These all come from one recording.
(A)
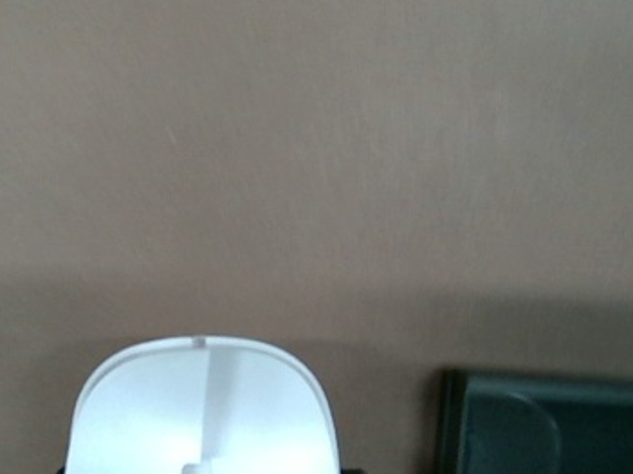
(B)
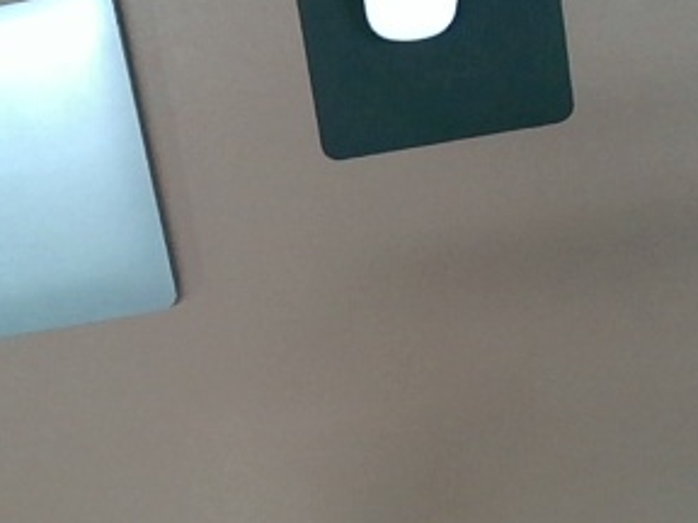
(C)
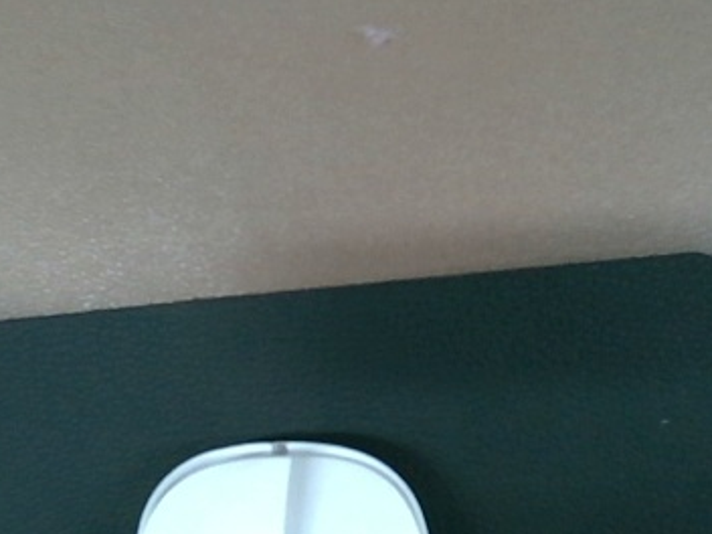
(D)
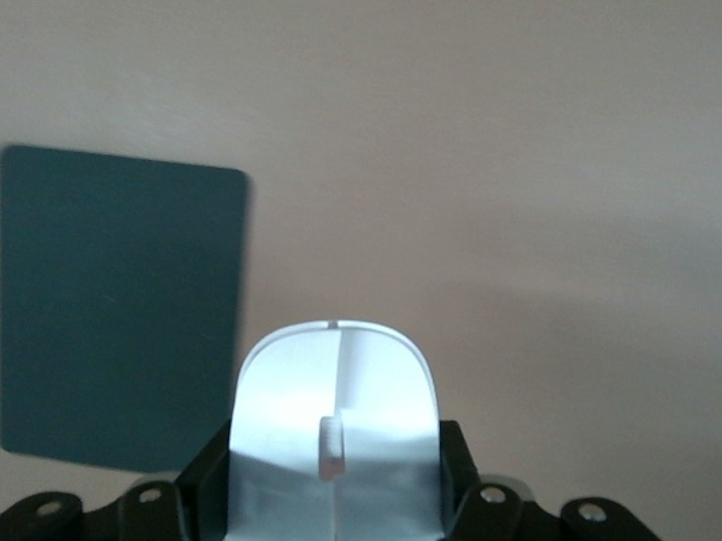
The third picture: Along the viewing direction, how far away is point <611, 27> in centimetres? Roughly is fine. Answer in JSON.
{"result_cm": 16}

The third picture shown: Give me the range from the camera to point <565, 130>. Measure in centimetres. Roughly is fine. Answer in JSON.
{"result_cm": 16}

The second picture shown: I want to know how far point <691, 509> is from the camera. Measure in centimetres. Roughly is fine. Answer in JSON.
{"result_cm": 69}

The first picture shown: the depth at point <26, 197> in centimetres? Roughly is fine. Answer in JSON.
{"result_cm": 16}

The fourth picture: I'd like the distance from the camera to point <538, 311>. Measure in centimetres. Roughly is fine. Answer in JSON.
{"result_cm": 32}

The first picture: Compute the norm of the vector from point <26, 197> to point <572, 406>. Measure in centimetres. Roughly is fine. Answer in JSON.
{"result_cm": 14}

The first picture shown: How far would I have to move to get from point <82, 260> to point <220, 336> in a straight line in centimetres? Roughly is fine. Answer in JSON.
{"result_cm": 4}

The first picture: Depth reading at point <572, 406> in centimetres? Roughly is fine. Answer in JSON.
{"result_cm": 17}

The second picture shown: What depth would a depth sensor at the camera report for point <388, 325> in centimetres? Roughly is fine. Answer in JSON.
{"result_cm": 65}

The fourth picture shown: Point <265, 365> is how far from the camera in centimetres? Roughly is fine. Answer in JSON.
{"result_cm": 15}

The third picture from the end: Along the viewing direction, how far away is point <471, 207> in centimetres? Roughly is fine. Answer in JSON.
{"result_cm": 63}

